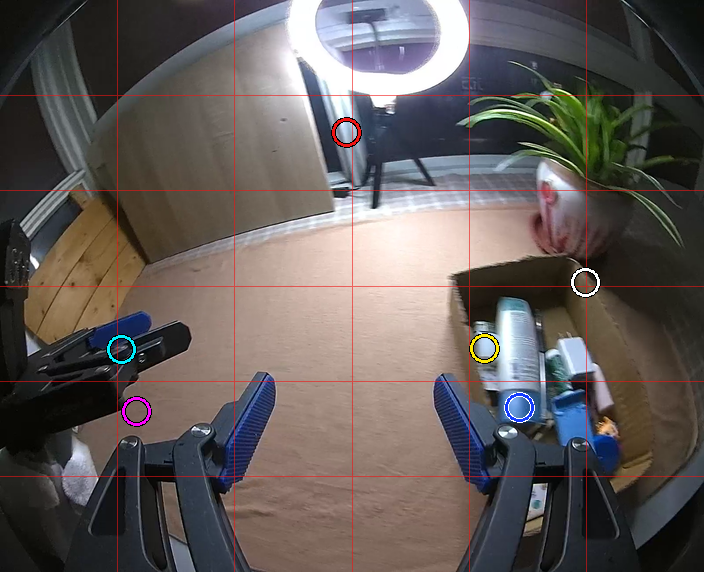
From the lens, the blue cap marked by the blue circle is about 19.8 cm away.
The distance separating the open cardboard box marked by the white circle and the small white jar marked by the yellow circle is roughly 15.1 cm.
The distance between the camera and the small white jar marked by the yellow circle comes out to 25.6 cm.
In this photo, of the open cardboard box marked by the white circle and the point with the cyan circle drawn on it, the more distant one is the open cardboard box marked by the white circle.
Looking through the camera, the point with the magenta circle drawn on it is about 31.5 cm away.
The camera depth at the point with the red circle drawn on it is 47.5 cm.
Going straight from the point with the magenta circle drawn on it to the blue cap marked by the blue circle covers 52.5 cm.
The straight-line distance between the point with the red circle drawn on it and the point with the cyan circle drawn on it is 54.4 cm.
